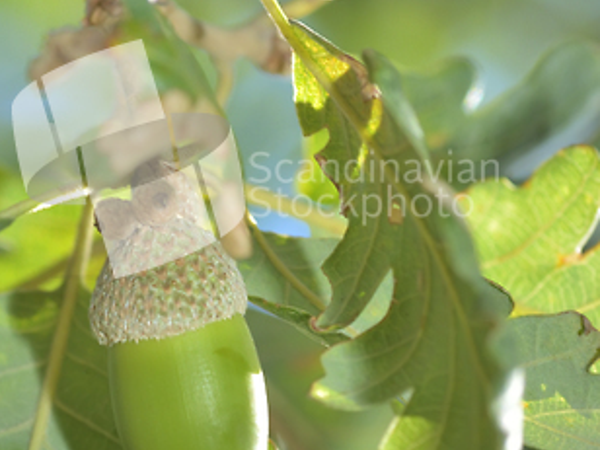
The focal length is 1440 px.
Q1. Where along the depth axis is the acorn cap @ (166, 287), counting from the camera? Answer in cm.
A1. 14.4 centimetres.

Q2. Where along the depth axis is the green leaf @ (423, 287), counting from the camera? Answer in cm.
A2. 13.7 centimetres.

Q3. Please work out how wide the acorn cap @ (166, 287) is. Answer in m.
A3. 0.015 metres.

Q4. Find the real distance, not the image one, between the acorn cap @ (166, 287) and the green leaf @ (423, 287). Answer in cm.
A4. 2.6 centimetres.

